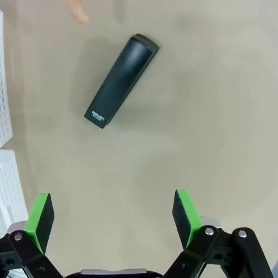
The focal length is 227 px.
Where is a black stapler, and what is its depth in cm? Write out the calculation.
Pixel: (122, 80)
Endpoints: (108, 72), (132, 88)
Apparent size = sqrt((132 - 108)^2 + (88 - 72)^2) = 29 px
Actual size: about 3.0 cm
Depth = focal length * actual size / apparent size = 227 * 3.0 / 29 = 23.5 cm
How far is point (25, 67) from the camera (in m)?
0.29
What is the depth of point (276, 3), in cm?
21.0
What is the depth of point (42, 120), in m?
0.31
